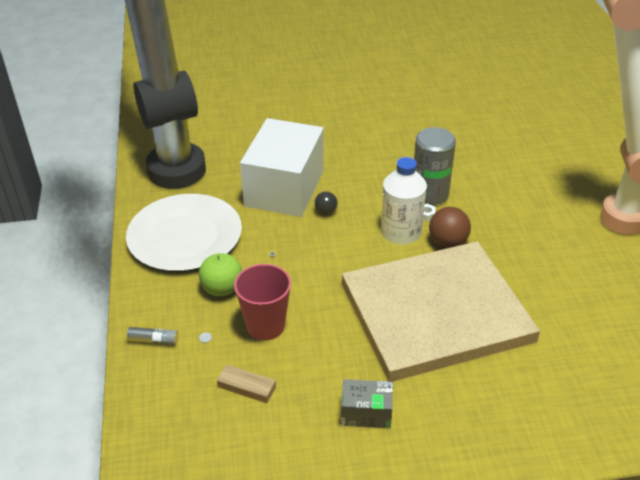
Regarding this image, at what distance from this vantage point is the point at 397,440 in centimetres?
103.2

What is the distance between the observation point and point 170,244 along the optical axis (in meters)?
1.30

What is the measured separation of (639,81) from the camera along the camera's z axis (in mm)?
1139

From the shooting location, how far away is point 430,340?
1.12 metres

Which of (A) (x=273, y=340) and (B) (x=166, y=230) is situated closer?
(A) (x=273, y=340)

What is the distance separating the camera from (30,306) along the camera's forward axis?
2225mm

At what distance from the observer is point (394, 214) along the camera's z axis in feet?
4.16

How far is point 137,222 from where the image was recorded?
1.33 meters

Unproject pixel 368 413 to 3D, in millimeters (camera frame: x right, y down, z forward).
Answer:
(62, 222, 1026)

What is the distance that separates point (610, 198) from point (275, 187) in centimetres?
55.6

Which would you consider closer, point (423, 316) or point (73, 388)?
point (423, 316)

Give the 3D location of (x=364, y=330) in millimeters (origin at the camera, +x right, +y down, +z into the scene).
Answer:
(65, 131, 1165)

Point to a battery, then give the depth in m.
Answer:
(152, 335), 1.142 m

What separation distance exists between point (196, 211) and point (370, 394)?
494mm

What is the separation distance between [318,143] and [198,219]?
24.2 centimetres

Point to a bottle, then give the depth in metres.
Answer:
[403,203], 1.248 metres

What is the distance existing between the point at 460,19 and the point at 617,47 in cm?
79.6

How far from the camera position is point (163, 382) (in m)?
1.10

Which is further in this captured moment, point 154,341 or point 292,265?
point 292,265
